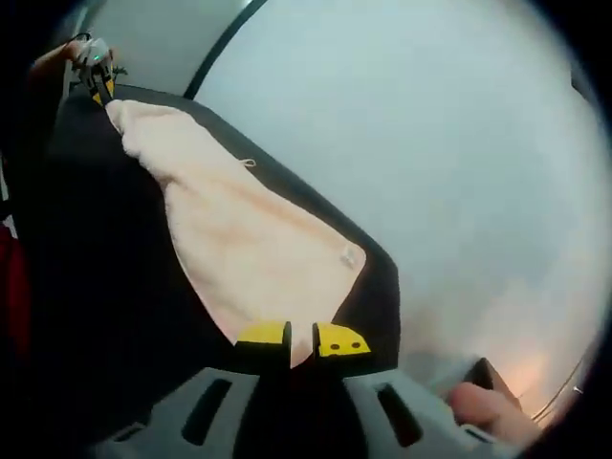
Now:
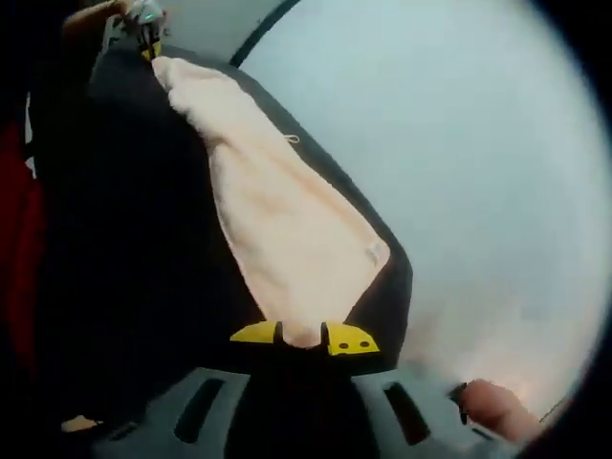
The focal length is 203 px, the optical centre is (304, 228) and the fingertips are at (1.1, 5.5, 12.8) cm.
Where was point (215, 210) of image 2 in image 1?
[173, 248]
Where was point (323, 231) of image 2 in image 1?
[286, 250]
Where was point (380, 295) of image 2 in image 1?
[366, 296]
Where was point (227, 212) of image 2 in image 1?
[181, 249]
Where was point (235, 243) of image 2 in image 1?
[194, 277]
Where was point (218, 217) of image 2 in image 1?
[176, 254]
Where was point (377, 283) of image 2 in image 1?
[359, 286]
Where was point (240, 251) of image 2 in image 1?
[200, 284]
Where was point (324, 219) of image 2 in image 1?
[286, 237]
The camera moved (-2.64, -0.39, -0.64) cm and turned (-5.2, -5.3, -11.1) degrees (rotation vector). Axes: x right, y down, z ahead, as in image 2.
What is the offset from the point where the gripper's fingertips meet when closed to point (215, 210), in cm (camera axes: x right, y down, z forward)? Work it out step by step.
Match in image 1: (173, 248)
Lens distortion: too large to triangulate
Estimated depth ≈ 18.4 cm
Right of the camera ≈ -8.7 cm
Down from the camera ≈ -1.7 cm
From the fingertips = (right, down, depth) - fingertips = (-8.7, -1.7, 18.4) - (1.1, 5.5, 12.8) = (-9.8, -7.2, 5.6) cm
Would the fingertips close on that exact spot? no
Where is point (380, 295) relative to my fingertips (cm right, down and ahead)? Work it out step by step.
Match in image 1: (366, 296)
Lens distortion: too large to triangulate
Estimated depth ≈ 30.1 cm
Right of the camera ≈ 12.3 cm
Down from the camera ≈ 11.0 cm
From the fingertips = (right, down, depth) - fingertips = (12.3, 11.0, 30.1) - (1.1, 5.5, 12.8) = (11.2, 5.5, 17.3) cm
Would the fingertips close on that exact spot? no
